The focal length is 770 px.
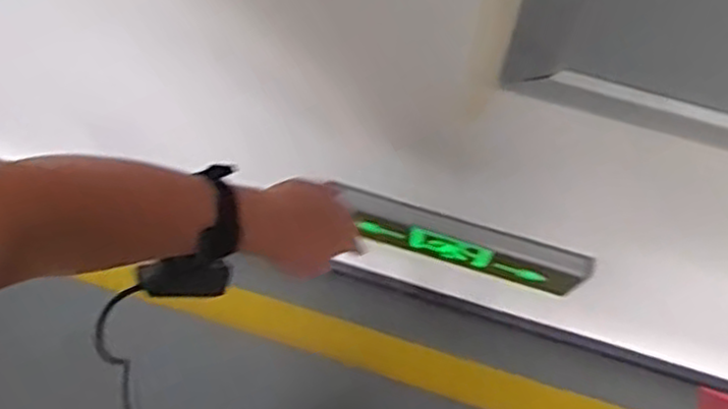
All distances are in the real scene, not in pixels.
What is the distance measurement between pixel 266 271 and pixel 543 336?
56.1 cm

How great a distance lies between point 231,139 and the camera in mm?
847

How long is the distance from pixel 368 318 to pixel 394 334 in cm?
6.3

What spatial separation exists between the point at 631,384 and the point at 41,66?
1.255 metres

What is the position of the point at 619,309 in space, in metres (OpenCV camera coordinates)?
(0.487, 0.201, 1.476)

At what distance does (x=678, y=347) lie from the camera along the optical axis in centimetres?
147.7

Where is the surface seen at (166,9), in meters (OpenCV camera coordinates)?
(-0.180, -0.177, 0.706)

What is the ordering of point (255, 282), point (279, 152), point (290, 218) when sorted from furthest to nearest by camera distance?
point (255, 282), point (279, 152), point (290, 218)

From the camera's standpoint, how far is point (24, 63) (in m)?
0.725

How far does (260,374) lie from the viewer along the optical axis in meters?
1.581

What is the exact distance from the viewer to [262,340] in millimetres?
1591

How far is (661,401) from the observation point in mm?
1526

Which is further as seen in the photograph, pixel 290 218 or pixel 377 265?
pixel 377 265

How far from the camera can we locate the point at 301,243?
692 mm

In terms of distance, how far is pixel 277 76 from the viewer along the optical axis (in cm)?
79.1

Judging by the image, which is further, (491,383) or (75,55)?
(491,383)

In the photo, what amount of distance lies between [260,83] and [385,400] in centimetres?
100.4

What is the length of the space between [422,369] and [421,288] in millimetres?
186

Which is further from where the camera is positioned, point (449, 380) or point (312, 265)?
point (449, 380)

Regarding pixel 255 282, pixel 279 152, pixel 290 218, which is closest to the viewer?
pixel 290 218

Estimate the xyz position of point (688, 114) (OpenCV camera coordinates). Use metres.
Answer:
(0.229, -0.064, 0.546)

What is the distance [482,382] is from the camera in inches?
62.92

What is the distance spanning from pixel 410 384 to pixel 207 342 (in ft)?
1.407
